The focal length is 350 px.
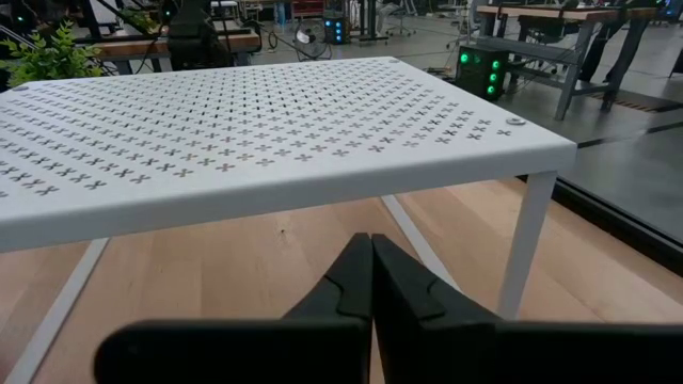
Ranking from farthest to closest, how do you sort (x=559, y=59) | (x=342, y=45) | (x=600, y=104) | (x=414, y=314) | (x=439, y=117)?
(x=342, y=45) > (x=600, y=104) > (x=559, y=59) > (x=439, y=117) > (x=414, y=314)

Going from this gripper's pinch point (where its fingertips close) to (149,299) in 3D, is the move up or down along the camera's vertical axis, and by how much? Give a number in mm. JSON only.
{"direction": "down", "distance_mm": 70}

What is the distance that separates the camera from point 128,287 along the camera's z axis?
28.9 centimetres

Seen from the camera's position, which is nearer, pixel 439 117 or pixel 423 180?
pixel 423 180

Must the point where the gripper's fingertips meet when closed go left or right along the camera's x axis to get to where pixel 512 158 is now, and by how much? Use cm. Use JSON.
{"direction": "right", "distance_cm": 6.7}

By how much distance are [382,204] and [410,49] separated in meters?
5.146

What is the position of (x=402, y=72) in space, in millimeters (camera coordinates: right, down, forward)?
(51, -95, 278)

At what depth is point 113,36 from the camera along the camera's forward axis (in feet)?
5.773

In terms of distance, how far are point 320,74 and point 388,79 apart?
58 millimetres

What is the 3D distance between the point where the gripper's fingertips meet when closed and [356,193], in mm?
42

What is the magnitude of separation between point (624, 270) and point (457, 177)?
249 millimetres

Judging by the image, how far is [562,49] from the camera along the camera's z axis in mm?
2899

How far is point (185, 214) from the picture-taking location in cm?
13.4

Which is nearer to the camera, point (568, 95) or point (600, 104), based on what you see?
point (568, 95)

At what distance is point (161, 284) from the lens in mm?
293

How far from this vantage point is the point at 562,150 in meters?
0.158

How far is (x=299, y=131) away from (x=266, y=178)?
0.047 m

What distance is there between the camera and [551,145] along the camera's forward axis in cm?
15.7

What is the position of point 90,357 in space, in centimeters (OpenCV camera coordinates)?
(-17.0, 11.4, 23.3)

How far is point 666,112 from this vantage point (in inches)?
120.63

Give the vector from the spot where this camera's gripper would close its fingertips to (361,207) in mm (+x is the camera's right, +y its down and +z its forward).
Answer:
(13, 0, 279)

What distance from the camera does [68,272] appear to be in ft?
1.003

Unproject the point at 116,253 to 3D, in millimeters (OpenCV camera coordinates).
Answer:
(-212, 60, 328)

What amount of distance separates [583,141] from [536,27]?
1.330 m

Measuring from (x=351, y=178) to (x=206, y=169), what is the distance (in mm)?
62

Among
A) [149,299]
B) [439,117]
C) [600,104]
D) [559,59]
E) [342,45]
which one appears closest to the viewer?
[439,117]

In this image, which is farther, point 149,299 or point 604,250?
point 604,250
